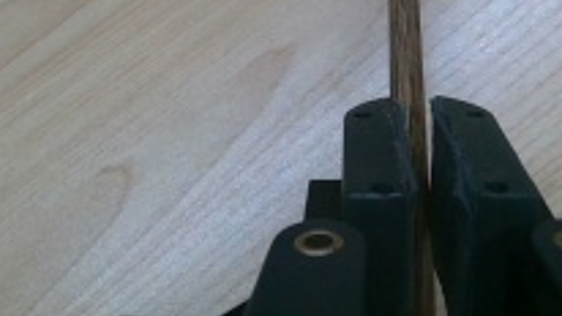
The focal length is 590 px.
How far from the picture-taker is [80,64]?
166mm

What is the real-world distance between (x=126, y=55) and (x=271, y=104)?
0.044m

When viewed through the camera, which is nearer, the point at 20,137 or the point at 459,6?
the point at 459,6

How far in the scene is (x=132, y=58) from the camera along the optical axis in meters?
0.163

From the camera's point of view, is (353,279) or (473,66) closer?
(353,279)

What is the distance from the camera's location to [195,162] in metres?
0.150

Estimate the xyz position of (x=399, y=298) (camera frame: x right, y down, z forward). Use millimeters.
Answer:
(16, 19, 79)

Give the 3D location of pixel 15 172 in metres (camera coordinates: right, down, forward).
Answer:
(-0.067, 0.003, 0.162)

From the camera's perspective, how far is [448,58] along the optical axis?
13.9 centimetres

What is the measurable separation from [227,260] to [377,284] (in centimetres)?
6.7

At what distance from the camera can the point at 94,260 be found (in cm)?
14.9

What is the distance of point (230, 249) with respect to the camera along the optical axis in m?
0.141

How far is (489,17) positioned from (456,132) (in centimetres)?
6.4

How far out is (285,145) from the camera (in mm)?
145

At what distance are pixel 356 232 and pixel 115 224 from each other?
0.297 ft

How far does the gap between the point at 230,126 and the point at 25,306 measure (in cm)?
6.4

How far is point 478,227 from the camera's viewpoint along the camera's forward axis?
0.076m

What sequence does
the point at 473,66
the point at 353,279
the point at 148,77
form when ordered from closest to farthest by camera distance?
the point at 353,279, the point at 473,66, the point at 148,77

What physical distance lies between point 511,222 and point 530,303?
1.0 cm

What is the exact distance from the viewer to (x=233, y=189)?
14.5 cm

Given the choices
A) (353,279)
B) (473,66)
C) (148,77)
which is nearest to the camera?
(353,279)

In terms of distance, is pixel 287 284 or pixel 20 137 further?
pixel 20 137

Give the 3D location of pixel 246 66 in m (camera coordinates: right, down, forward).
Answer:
(-0.008, -0.024, 0.153)
